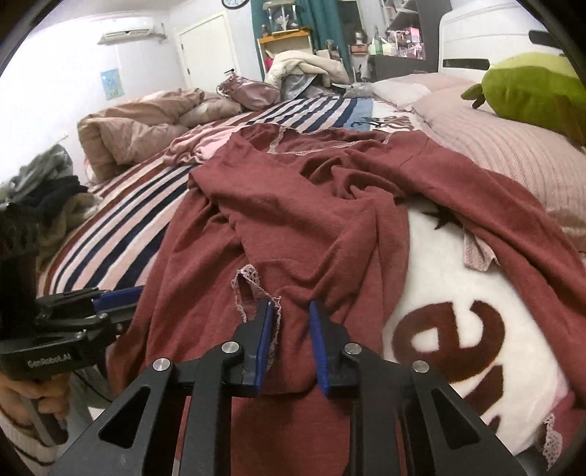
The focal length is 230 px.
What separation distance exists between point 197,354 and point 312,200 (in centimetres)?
13.7

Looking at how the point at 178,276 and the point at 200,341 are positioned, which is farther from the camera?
the point at 178,276

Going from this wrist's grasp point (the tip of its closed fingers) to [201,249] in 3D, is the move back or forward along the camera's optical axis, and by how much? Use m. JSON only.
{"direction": "forward", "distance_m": 0.055}

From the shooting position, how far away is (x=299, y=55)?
130.9cm

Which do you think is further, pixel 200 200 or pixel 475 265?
pixel 200 200

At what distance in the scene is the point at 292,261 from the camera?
14.1 cm

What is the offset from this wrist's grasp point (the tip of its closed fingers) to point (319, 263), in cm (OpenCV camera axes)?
(1.8, -2.8, 0.3)

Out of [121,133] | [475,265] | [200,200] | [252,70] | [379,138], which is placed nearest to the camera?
[475,265]

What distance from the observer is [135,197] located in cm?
37.2

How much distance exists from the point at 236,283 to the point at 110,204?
0.460m

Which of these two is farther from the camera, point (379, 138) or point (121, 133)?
point (121, 133)

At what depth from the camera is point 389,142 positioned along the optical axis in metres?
0.277

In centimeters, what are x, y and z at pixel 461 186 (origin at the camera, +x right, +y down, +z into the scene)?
(14.6, -5.2, 14.3)

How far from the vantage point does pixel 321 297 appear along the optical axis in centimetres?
11.9

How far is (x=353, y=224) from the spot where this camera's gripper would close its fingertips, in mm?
67

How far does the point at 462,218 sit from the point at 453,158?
0.065 metres

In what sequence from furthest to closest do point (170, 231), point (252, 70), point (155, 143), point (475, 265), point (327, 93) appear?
1. point (252, 70)
2. point (327, 93)
3. point (155, 143)
4. point (170, 231)
5. point (475, 265)

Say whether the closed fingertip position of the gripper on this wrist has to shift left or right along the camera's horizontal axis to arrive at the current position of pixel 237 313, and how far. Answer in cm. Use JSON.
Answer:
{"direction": "left", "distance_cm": 3.3}

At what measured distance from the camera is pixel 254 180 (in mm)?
221

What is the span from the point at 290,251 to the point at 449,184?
148mm

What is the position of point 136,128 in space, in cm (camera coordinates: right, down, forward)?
(-55.1, -43.8, 59.4)

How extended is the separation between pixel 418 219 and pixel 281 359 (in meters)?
0.165

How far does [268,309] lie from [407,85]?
988mm

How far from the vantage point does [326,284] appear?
0.121 meters

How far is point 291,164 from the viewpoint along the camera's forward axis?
0.267 metres

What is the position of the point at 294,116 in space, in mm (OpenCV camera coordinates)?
(22, -463, 691)

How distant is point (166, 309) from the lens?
0.455 ft
